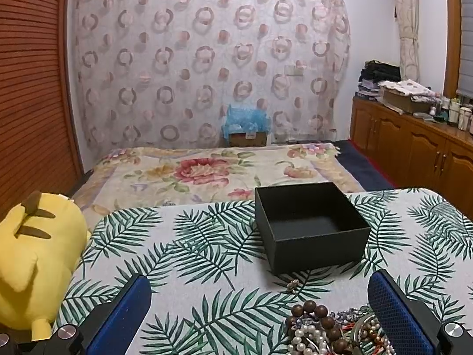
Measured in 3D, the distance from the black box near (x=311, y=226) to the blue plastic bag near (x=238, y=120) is 73 inches.
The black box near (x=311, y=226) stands 2 inches high.
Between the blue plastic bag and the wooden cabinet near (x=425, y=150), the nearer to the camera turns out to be the wooden cabinet.
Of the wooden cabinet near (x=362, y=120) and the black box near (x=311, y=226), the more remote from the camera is the wooden cabinet.
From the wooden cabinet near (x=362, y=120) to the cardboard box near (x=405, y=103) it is 22 inches.
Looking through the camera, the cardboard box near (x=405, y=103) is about 64 inches away.
